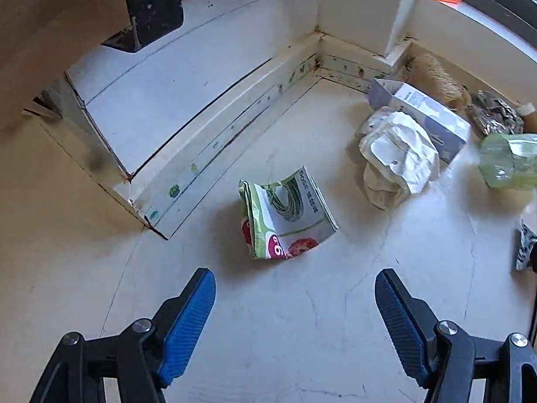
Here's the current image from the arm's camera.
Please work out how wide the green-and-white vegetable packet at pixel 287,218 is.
About 5.8 cm
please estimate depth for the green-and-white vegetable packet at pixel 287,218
About 19.5 cm
